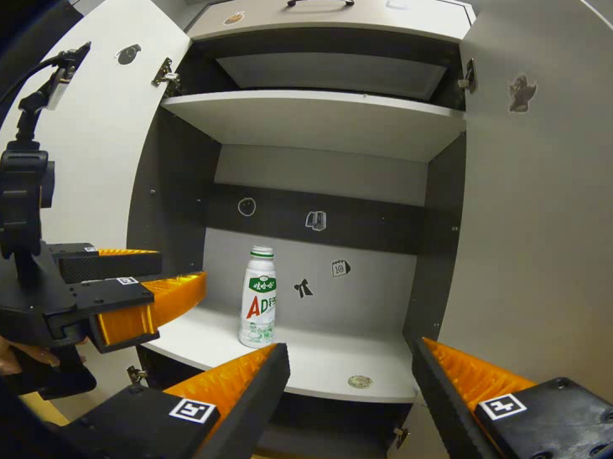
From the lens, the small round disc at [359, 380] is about 33.7 centimetres away.
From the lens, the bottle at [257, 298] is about 40.6 centimetres away.
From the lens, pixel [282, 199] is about 57.1 centimetres away.
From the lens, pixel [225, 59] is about 44.2 centimetres away.
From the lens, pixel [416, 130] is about 36.0 centimetres away.
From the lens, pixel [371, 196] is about 53.9 centimetres away.
